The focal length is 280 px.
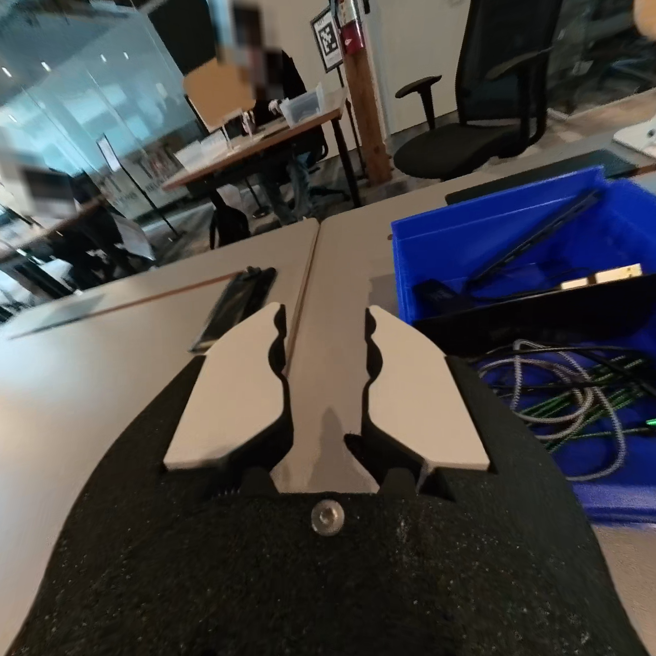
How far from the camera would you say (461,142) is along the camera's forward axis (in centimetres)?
124.8

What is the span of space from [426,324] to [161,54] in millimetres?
4486

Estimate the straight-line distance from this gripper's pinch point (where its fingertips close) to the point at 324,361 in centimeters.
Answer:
22.7

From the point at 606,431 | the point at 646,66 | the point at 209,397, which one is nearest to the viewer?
the point at 209,397

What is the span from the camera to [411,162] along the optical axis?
135.7 centimetres

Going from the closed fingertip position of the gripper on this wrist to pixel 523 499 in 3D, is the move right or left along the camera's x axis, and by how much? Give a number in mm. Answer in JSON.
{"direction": "right", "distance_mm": 40}

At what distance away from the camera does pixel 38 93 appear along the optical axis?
3.335 m

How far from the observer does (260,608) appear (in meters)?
0.039

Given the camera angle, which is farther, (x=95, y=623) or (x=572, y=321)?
(x=572, y=321)

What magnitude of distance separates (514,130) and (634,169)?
98.4 cm

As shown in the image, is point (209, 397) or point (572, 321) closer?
point (209, 397)

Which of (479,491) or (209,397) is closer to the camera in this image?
(479,491)

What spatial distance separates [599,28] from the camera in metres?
1.922

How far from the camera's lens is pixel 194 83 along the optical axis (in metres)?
1.433

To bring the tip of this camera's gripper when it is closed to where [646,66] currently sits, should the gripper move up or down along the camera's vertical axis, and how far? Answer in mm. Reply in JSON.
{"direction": "up", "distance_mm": 1948}

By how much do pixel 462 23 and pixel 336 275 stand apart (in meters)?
3.749

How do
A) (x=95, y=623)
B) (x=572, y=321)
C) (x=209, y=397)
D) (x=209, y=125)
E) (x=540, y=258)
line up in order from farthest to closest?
(x=209, y=125), (x=540, y=258), (x=572, y=321), (x=209, y=397), (x=95, y=623)

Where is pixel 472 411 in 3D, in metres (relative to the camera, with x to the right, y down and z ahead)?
(0.038, 0.022, 0.073)

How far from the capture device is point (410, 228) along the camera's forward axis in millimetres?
336

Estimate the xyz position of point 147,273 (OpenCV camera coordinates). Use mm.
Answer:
(-542, -164, 826)

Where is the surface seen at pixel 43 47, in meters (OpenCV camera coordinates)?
(-3.139, -3.098, 3.038)

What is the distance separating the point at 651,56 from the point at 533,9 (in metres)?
2.124

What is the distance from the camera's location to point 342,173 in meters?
3.015

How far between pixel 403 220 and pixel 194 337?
0.400 m

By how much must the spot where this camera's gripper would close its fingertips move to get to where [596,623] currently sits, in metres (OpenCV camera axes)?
(0.040, 0.053, -0.102)

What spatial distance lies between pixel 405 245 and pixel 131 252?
3.378 meters

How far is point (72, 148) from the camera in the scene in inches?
148.20
